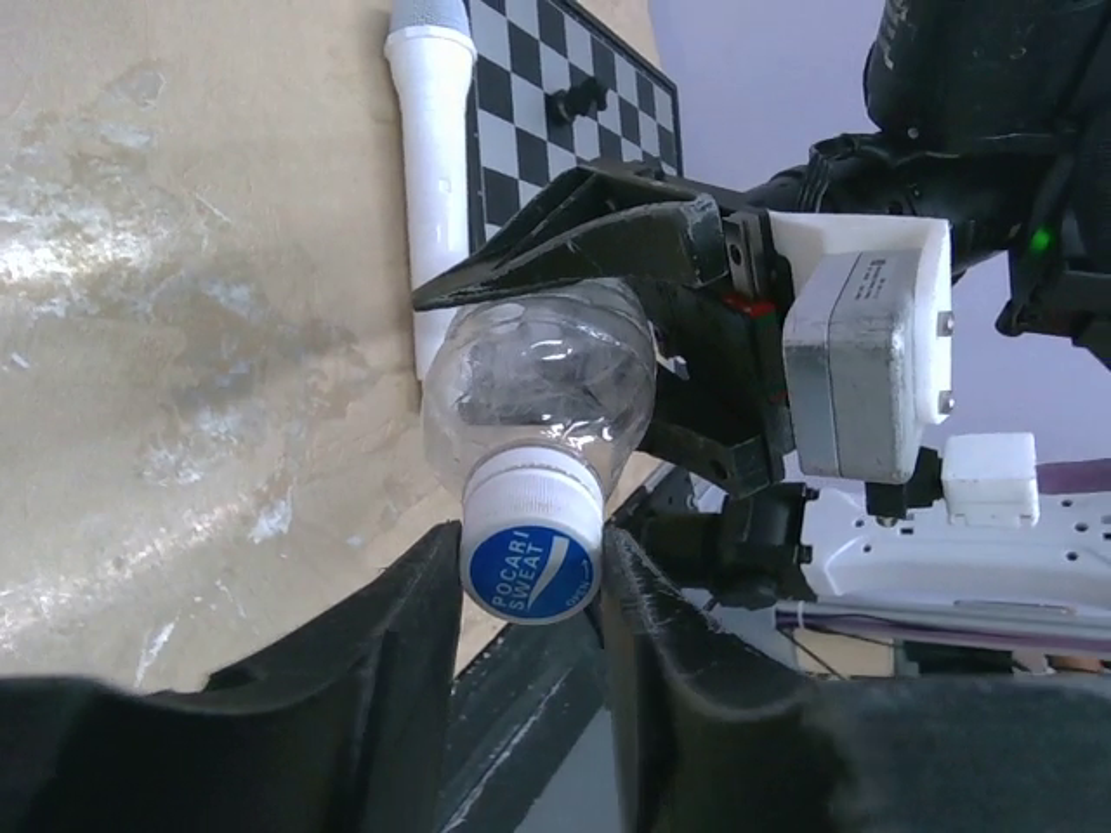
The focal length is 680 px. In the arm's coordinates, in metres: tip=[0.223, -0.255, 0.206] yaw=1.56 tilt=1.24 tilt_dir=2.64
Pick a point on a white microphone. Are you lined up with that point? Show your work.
White microphone: at (429, 47)
Going straight down, the gripper lands at: (136, 525)
Error right in the image ≈ 0.102 m
Error up in the image ≈ 0.250 m
Image right, in the arm's axes = (cos(yaw), sin(yaw)) = (cos(1.56), sin(1.56)) = (0.011, 1.000)
Image up, in the arm's axes = (-sin(yaw), cos(yaw)) = (-1.000, 0.011)
Move = error right * image right + error up * image up = 0.102 * (0.011, 1.000) + 0.250 * (-1.000, 0.011) = (-0.249, 0.105) m
New position = tip + move = (0.223, -0.255) + (-0.249, 0.105) = (-0.026, -0.150) m
Length of the move = sqrt((-0.249)^2 + 0.105^2) = 0.270 m
Lined up (within 0.02 m)? 0.270 >= 0.02, so no
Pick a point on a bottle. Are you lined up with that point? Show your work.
Bottle: at (542, 380)
Going straight down, the gripper lands at: (136, 525)
Error right in the image ≈ 0.010 m
Error up in the image ≈ 0.036 m
Image right, in the arm's axes = (cos(yaw), sin(yaw)) = (cos(1.56), sin(1.56)) = (0.011, 1.000)
Image up, in the arm's axes = (-sin(yaw), cos(yaw)) = (-1.000, 0.011)
Move = error right * image right + error up * image up = 0.010 * (0.011, 1.000) + 0.036 * (-1.000, 0.011) = (-0.036, 0.010) m
New position = tip + move = (0.223, -0.255) + (-0.036, 0.010) = (0.187, -0.245) m
Length of the move = sqrt((-0.036)^2 + 0.010^2) = 0.037 m
Lined up (within 0.02 m)? 0.037 >= 0.02, so no
